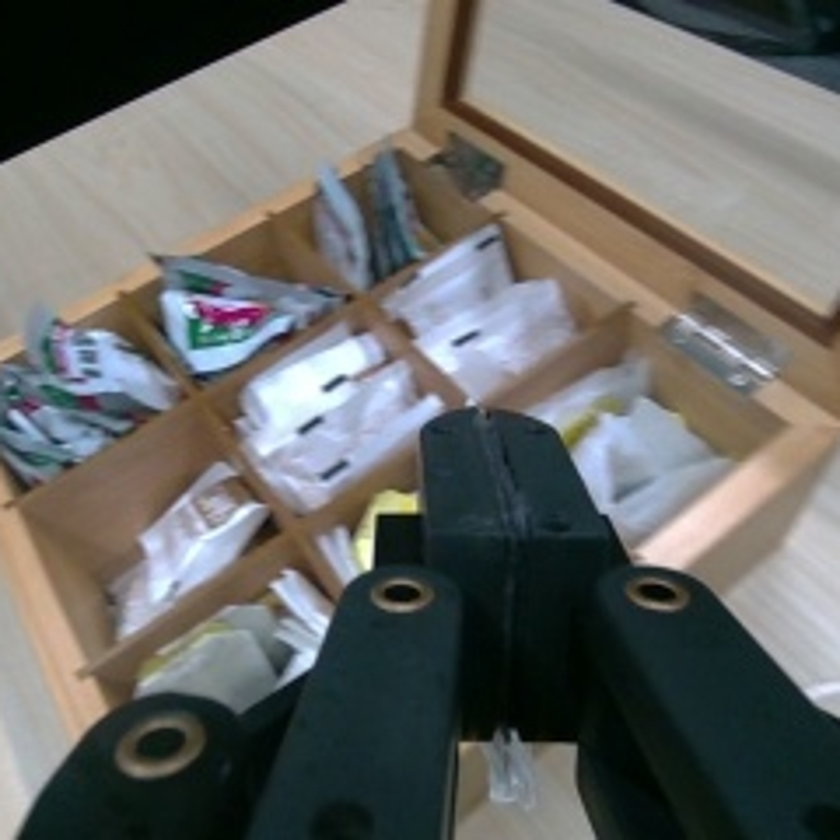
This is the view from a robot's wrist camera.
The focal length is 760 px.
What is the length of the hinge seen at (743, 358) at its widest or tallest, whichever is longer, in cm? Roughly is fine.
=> 4cm end to end.
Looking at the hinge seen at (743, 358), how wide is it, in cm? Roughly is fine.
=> Maybe 2cm.
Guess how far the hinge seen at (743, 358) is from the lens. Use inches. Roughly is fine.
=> About 10in.
